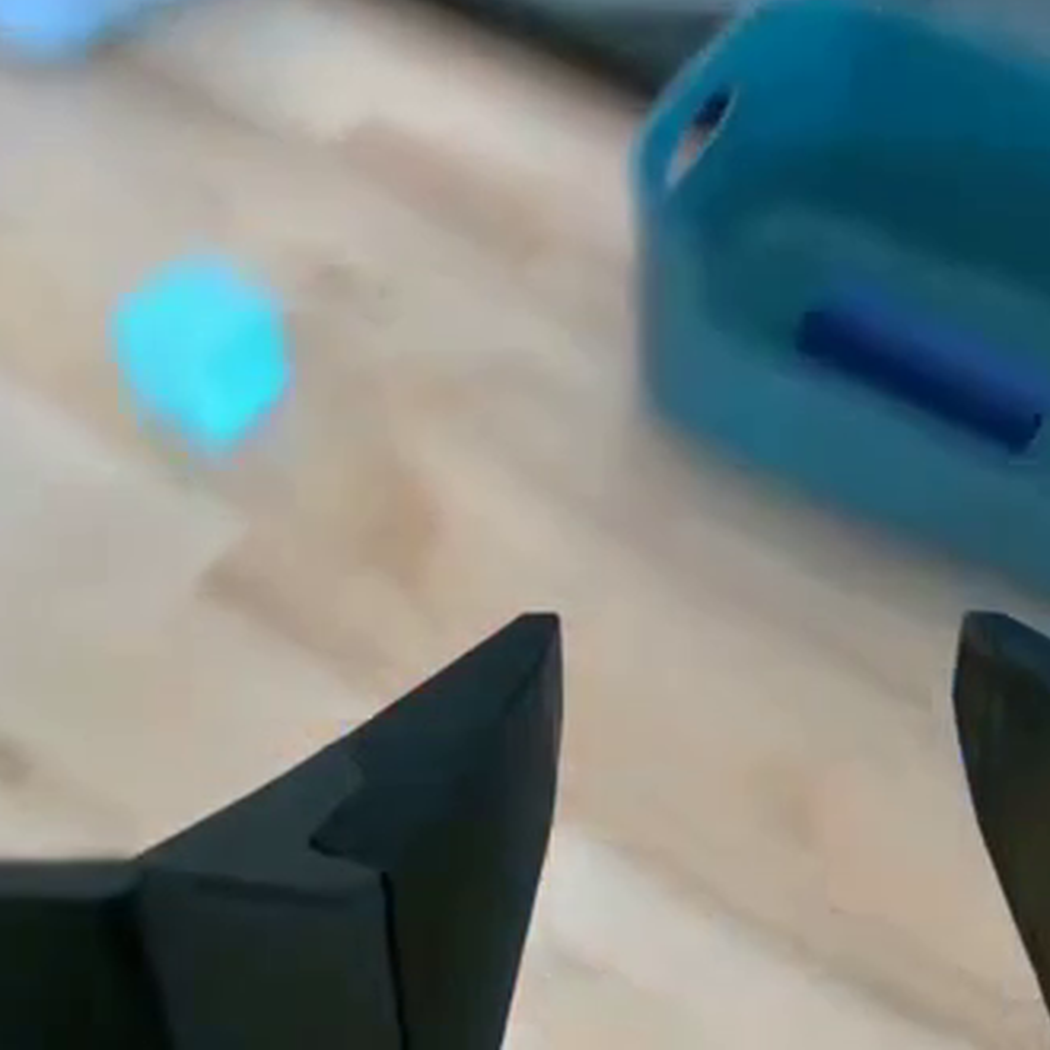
Find the true width of the little cyan cube at x=202, y=351. Tell me briefly. The little cyan cube at x=202, y=351: about 4.2 cm.
checking depth order, the little cyan cube at x=202, y=351 or the teal bin nearer the camera? Tell me briefly. Should be the little cyan cube.
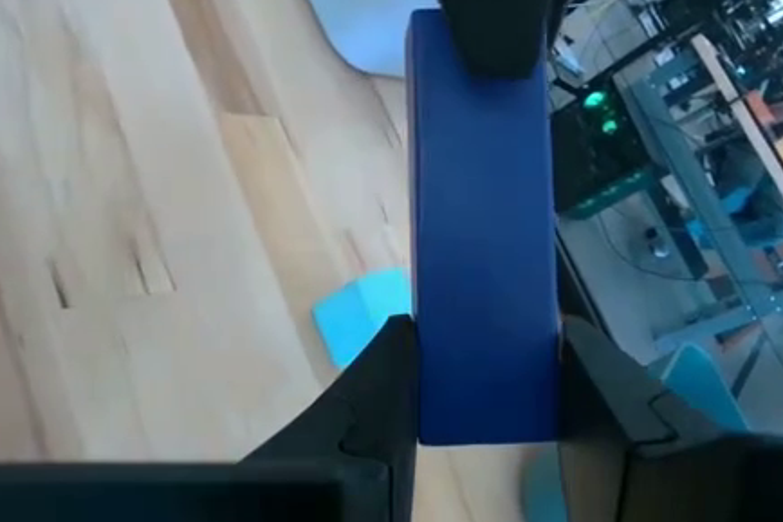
Find the true width of the dark blue bar. Tell me briefly. The dark blue bar: about 2.4 cm.
